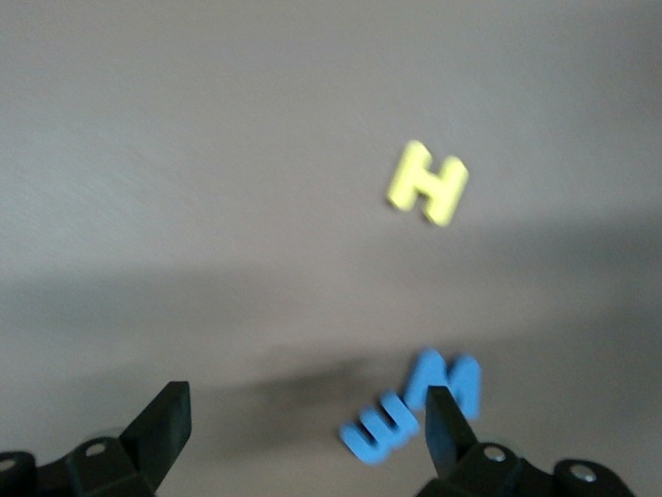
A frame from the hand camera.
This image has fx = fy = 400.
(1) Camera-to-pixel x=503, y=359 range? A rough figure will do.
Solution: 21 centimeters.
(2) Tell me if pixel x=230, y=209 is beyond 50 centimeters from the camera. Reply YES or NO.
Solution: NO.
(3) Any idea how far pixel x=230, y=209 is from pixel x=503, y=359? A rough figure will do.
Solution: 16 centimeters.
